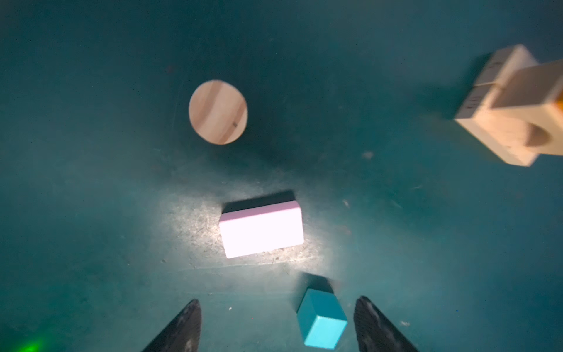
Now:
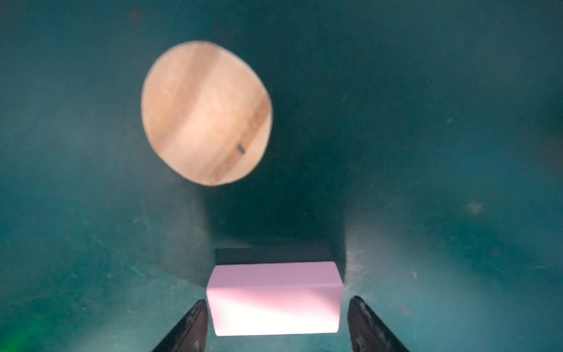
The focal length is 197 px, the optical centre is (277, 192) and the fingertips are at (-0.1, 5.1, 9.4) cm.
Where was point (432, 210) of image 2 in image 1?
[344, 159]
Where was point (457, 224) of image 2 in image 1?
[361, 166]
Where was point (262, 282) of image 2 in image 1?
[253, 213]
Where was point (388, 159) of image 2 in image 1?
[313, 131]
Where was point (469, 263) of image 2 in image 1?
[375, 191]
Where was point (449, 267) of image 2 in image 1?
[364, 195]
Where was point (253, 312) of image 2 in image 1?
[249, 232]
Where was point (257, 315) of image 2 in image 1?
[252, 233]
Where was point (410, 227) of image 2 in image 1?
[335, 171]
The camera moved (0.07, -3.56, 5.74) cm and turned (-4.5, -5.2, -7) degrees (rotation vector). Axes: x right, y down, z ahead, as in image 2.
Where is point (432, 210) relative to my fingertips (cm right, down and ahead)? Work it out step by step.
Match in image 1: (344, 159)
Lens distortion: small
Corrected for the turn = (344, 159) rotated by (4.5, 5.2, 7) degrees = (371, 151)
Shift in x = 371 − 432 = -61 px
Pixels from centre = 371 − 277 = 94 px
Depth = (focal length × move right − pixels from centre × move ahead) ÷ shift = (197 × 0.07 − 94 × 5.74) ÷ (-61) = (13.79 − 539.56) ÷ (-61) = -525.77 ÷ (-61) = 8.6 cm
Right of the camera = (x − centre x) × depth ÷ focal length = (432 − 277) × 8.6 ÷ 197 = 6.8 cm
Down from the camera = (y − centre y) × depth ÷ focal length = (210 − 192) × 8.6 ÷ 197 = 0.8 cm
Offset = (right, down, depth) − fingertips = (6.8, 0.8, 8.6) − (-0.1, 5.1, 9.4) = (6.9, -4.3, -0.8) cm
Would closing now pinch that exact spot? no
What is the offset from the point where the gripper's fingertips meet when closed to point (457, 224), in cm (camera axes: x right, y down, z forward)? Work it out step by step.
Match in image 1: (361, 166)
Lens distortion: small
Corrected for the turn = (361, 166) rotated by (4.5, 5.2, 7) degrees = (388, 161)
Shift in x = 388 − 457 = -69 px
Pixels from centre = 388 − 277 = 111 px
Depth = (focal length × move right − pixels from centre × move ahead) ÷ shift = (197 × 0.07 − 111 × 5.74) ÷ (-69) = (13.79 − 637.14) ÷ (-69) = -623.35 ÷ (-69) = 9.0 cm
Right of the camera ≈ 8.3 cm
Down from the camera ≈ 1.3 cm
Offset = (right, down, depth) − fingertips = (8.3, 1.3, 9.0) − (-0.1, 5.1, 9.4) = (8.4, -3.8, -0.4) cm
Would closing now pinch that exact spot? no
